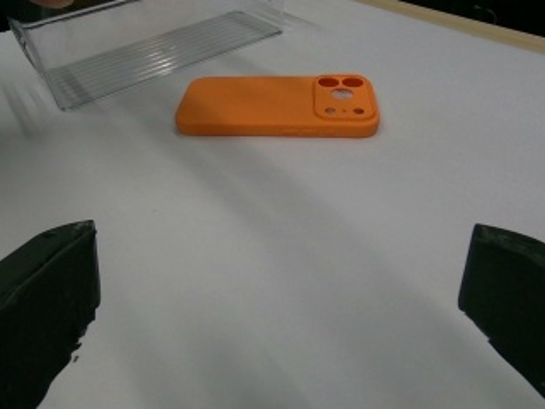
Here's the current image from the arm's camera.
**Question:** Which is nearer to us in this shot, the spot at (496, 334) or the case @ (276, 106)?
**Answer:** The spot at (496, 334)

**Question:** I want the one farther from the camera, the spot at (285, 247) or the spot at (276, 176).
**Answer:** The spot at (276, 176)

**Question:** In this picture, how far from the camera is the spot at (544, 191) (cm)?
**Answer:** 23.1 cm

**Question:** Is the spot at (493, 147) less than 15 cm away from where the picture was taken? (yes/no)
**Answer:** No

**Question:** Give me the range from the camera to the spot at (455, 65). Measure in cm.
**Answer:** 34.6 cm

